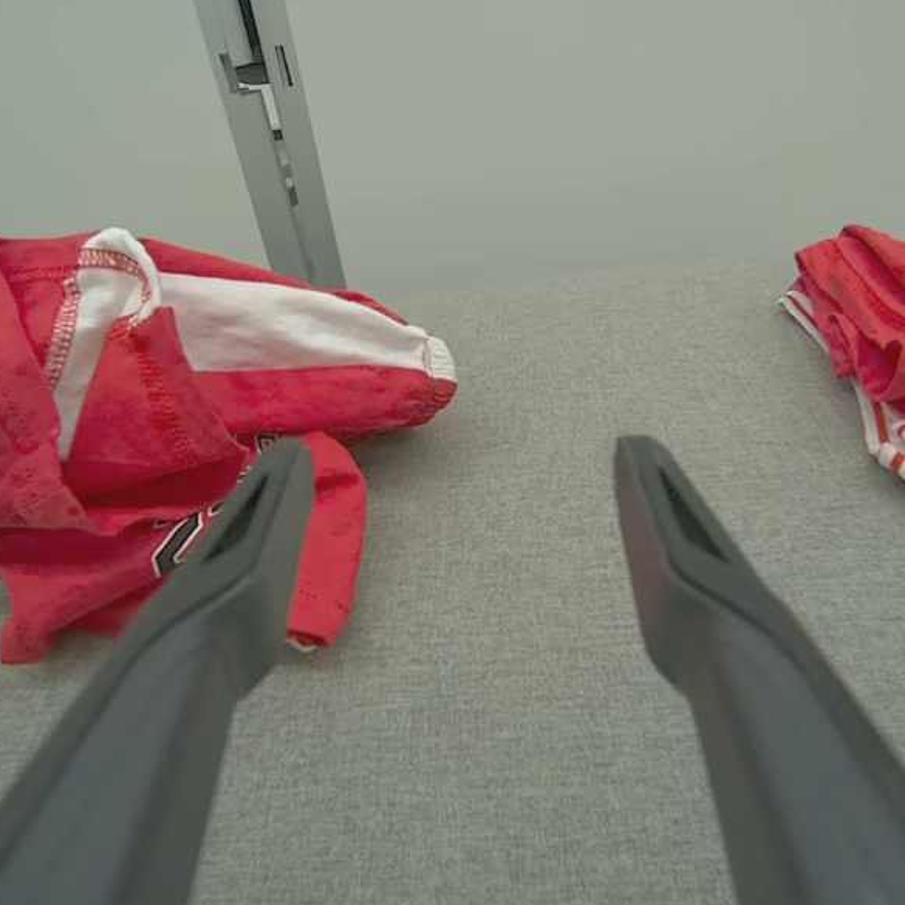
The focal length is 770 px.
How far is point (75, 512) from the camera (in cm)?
23.0
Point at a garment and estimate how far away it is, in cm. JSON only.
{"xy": [121, 358], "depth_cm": 24.4}
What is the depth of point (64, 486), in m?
0.228
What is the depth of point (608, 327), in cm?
42.0
